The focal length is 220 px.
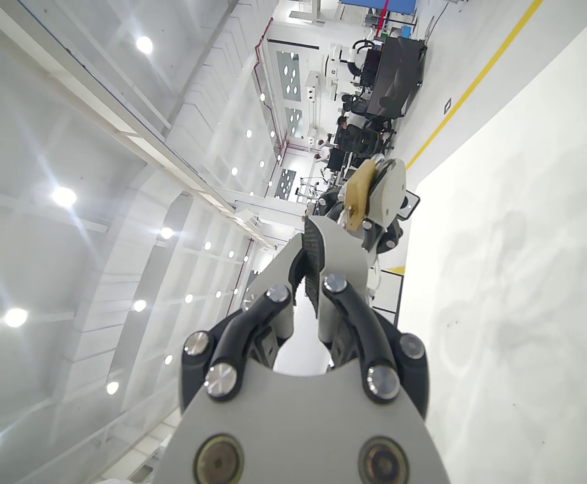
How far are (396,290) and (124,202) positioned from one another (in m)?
4.01

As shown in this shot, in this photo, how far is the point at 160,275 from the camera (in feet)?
12.91

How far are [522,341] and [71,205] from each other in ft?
13.97

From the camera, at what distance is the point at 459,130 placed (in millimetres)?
1804

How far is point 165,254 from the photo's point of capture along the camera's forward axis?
4.08m

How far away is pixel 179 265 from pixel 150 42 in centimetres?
405.1

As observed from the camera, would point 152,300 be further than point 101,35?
Yes

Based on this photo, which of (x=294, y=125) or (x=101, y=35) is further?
(x=294, y=125)

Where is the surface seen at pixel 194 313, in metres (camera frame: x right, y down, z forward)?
(-2.459, 2.058, 5.124)

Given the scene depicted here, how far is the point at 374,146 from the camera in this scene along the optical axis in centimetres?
437.5

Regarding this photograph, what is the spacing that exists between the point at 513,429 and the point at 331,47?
461.7cm

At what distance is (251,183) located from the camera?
6802 mm

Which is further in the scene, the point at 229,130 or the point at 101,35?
the point at 229,130

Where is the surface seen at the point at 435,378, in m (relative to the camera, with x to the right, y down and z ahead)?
(0.239, 0.261, 0.357)

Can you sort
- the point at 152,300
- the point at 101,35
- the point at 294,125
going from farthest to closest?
the point at 294,125
the point at 152,300
the point at 101,35

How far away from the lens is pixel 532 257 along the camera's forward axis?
0.24m

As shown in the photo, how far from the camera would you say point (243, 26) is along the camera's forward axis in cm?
482.6

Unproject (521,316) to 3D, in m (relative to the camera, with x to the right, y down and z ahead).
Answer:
(0.259, 0.103, 0.233)

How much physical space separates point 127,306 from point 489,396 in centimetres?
448.5

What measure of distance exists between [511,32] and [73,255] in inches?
201.70

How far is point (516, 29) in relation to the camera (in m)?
1.23

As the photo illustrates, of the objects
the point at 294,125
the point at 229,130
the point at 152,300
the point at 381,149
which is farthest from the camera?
the point at 294,125

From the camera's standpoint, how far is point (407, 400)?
64 mm
